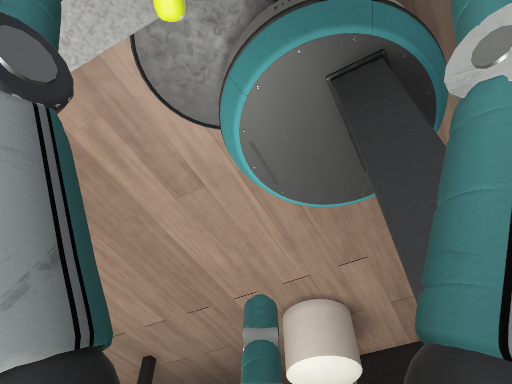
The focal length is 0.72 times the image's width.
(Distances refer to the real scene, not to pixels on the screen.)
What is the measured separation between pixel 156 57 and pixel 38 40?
1.124 metres

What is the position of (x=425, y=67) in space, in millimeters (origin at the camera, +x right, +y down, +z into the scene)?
(387, -284, 851)

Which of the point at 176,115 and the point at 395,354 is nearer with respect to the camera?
the point at 176,115

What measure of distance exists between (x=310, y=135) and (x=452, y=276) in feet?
3.084

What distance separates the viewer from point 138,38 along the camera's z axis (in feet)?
3.469

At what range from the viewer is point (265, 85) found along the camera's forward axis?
2.875ft

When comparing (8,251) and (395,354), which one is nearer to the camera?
(8,251)

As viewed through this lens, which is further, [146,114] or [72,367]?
[146,114]

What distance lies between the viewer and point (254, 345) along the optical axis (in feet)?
0.551

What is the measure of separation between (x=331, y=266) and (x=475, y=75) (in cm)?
173.2

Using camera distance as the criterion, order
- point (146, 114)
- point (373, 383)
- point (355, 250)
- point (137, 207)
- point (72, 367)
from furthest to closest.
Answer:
point (373, 383) → point (355, 250) → point (137, 207) → point (146, 114) → point (72, 367)

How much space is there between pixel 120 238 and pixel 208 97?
77.9cm

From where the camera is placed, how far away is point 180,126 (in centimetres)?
124.2

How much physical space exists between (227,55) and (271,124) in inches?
11.71

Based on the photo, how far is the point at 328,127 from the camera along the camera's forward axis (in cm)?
95.0

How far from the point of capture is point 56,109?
0.197 feet

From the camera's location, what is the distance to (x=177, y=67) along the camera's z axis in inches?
43.78

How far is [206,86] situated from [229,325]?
139.0 cm

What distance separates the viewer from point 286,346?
182.3cm

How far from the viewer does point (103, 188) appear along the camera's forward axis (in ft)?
4.638

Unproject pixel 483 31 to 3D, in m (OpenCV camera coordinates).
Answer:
(0.037, -0.026, 0.061)

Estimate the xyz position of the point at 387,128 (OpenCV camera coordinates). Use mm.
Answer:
(226, -109, 641)

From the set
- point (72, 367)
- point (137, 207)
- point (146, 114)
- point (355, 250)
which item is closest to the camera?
point (72, 367)
